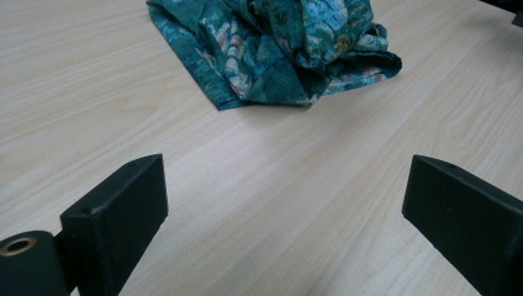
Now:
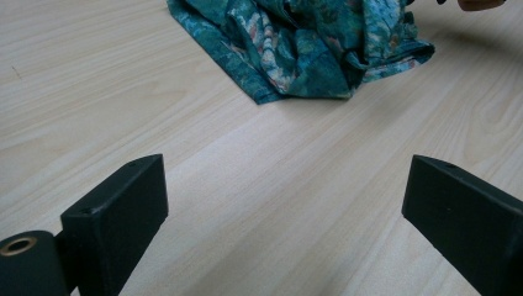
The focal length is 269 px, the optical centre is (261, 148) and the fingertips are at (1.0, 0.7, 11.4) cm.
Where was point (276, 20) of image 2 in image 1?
[245, 27]
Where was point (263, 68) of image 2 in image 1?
[226, 75]
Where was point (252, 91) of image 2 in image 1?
[213, 97]
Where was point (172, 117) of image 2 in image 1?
[140, 132]
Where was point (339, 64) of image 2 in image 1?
[295, 70]
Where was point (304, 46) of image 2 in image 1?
[261, 53]
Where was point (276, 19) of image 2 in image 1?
[245, 24]
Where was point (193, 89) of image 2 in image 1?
[163, 105]
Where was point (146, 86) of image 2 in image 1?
[116, 102]
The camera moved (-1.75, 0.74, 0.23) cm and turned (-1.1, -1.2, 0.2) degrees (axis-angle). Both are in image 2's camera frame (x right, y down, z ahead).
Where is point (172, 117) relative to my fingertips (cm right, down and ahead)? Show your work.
Same point in image 1: (140, 132)
Lens distortion: small
Without the rotation = (140, 132) rotated by (1.1, 1.2, -0.2) degrees = (146, 127)
Disparity in x = 146 - 172 = -26 px
Pixels from centre = 146 - 261 = -115 px
Depth = (focal length * move right - pixels from centre * move ahead) / disparity = (269 * (-1.75) - (-115) * 0.23) / (-26) = (-470.75 - (-26.45)) / (-26) = -444.3 / (-26) = 17.1 cm
Right of the camera = (x - centre x) * depth / focal length = (172 - 261) * 17.1 / 269 = -5.7 cm
Down from the camera = (y - centre y) * depth / focal length = (117 - 148) * 17.1 / 269 = -2.0 cm
From the fingertips = (right, down, depth) - fingertips = (-5.7, -2.0, 17.1) - (1.0, 0.7, 11.4) = (-6.7, -2.7, 5.7) cm
If I closed now, would that point be between the fingertips? no
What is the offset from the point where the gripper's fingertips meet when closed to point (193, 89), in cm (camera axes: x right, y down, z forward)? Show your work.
Same point in image 1: (163, 105)
Lens distortion: small
Without the rotation = (163, 105) rotated by (1.1, 1.2, -0.2) degrees = (169, 100)
Disparity in x = 169 - 193 = -24 px
Pixels from centre = 169 - 261 = -92 px
Depth = (focal length * move right - pixels from centre * move ahead) / disparity = (269 * (-1.75) - (-92) * 0.23) / (-24) = (-470.75 - (-21.16)) / (-24) = -449.59 / (-24) = 18.7 cm
Right of the camera = (x - centre x) * depth / focal length = (193 - 261) * 18.7 / 269 = -4.7 cm
Down from the camera = (y - centre y) * depth / focal length = (89 - 148) * 18.7 / 269 = -4.1 cm
From the fingertips = (right, down, depth) - fingertips = (-4.7, -4.1, 18.7) - (1.0, 0.7, 11.4) = (-5.7, -4.8, 7.3) cm
If I closed now, would that point be between the fingertips? no
